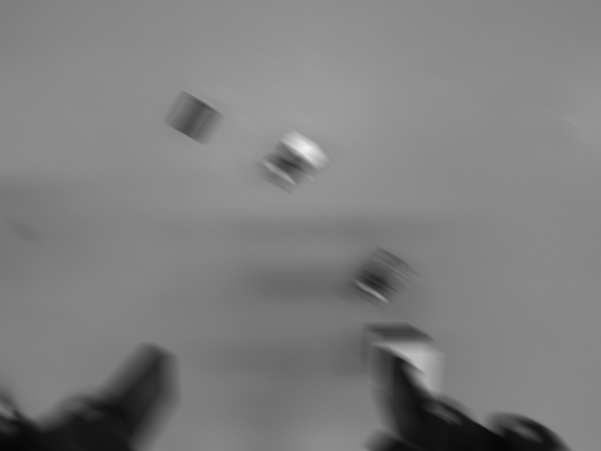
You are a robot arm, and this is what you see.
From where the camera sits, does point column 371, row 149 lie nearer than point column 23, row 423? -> no
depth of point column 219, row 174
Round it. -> 0.54 m
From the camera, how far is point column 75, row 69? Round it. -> 0.51 m
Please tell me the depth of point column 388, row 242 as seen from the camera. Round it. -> 0.56 m
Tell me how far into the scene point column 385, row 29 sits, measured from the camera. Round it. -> 0.51 m
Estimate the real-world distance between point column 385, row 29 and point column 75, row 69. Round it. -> 0.44 m
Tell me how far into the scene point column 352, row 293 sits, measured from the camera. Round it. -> 0.58 m
